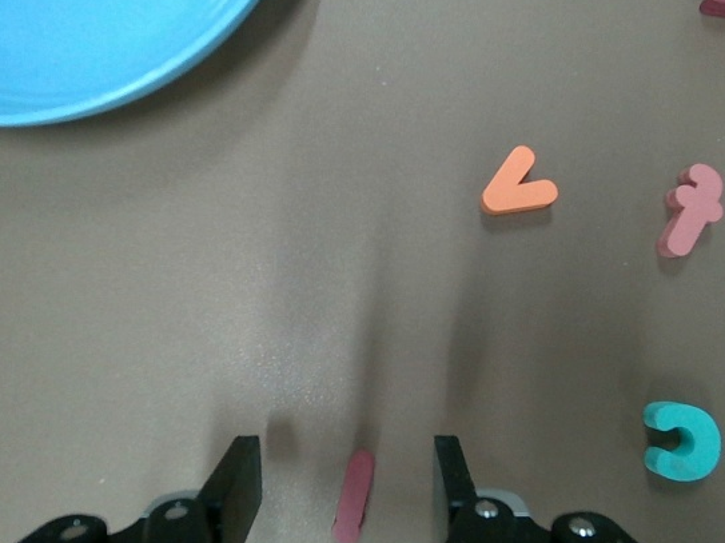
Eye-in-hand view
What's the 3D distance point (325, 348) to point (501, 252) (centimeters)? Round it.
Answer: 7
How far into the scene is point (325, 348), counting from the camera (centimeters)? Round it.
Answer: 18
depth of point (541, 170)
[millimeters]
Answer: 184
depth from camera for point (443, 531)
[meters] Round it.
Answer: 0.13
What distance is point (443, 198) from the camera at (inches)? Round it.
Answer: 7
